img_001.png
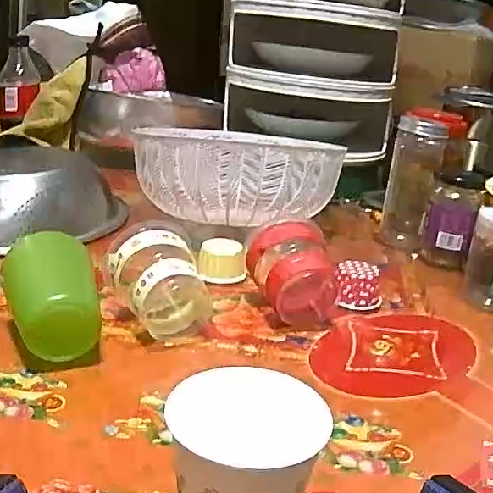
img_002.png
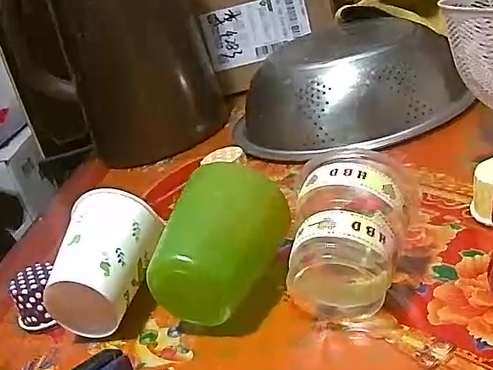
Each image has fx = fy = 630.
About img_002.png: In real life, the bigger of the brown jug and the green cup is the brown jug.
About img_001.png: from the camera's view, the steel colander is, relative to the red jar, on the left.
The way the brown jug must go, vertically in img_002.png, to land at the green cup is down.
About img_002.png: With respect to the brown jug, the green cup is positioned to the right in the frame.
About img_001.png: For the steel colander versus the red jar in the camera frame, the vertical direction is up.
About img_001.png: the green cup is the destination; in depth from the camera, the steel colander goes closer
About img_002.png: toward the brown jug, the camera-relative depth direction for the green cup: farther
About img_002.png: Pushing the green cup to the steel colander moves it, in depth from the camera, farther
